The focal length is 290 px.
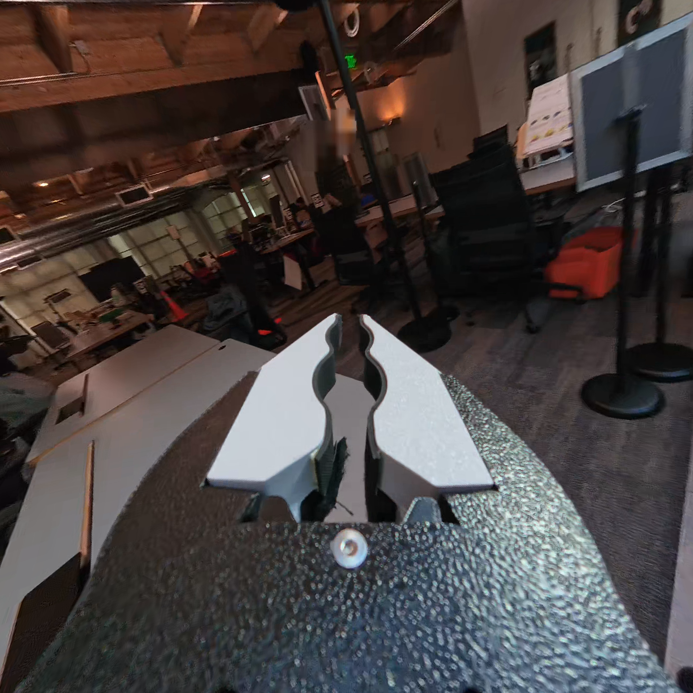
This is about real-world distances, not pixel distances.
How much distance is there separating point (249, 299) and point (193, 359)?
687mm

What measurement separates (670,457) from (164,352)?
7.114 feet

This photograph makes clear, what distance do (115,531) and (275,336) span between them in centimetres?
193.8

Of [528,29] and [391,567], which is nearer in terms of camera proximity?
[391,567]

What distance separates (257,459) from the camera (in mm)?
68

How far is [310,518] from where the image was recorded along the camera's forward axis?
1.403 feet

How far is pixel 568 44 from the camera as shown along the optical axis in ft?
14.197

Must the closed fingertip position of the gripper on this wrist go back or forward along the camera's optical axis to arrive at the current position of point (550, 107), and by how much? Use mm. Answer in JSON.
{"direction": "forward", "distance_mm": 1743}

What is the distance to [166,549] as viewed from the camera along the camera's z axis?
53 mm

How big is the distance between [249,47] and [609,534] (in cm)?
644.9

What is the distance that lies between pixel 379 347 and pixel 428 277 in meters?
3.126

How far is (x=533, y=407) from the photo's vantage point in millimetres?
1282

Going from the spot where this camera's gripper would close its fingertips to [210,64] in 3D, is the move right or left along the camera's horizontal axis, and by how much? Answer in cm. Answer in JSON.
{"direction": "left", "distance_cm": 188.4}

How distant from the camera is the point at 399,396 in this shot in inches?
3.40

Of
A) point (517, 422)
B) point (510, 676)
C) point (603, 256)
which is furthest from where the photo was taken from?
point (603, 256)

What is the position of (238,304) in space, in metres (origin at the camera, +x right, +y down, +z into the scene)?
(-0.655, -0.253, 1.767)

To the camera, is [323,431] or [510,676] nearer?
[510,676]

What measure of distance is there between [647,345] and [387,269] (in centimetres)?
168.2

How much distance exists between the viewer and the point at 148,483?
63 mm

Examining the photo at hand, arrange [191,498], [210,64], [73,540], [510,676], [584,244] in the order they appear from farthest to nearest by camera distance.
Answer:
[210,64], [584,244], [73,540], [191,498], [510,676]

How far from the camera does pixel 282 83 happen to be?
15.451 ft

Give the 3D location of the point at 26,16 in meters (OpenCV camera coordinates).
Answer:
(-2.987, -3.081, 2.717)

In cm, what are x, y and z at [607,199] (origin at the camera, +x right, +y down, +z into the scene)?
(268.8, -152.0, 299.7)

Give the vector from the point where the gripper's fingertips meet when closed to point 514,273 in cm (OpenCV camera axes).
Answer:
(96.1, -40.2, 151.5)

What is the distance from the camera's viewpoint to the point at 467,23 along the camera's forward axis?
4900 mm

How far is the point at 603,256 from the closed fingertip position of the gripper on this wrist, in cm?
207.1

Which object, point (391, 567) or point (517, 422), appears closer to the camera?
point (391, 567)
